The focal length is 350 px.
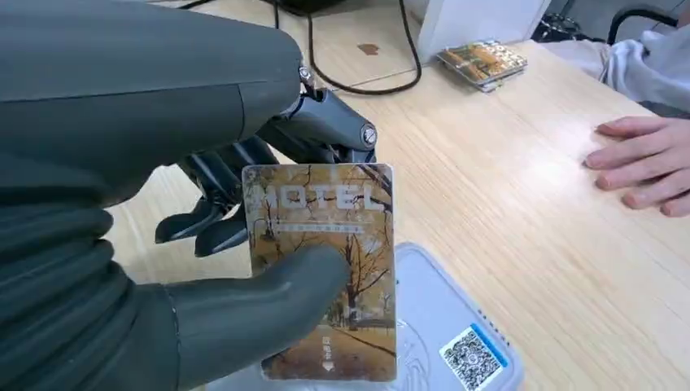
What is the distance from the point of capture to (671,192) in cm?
27.7

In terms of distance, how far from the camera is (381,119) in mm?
298

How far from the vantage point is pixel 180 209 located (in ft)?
0.717

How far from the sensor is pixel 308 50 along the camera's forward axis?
0.340m

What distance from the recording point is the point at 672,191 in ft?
0.909

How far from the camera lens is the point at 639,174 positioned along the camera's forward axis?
0.933 ft

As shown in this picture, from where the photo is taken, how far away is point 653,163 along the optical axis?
0.287 meters
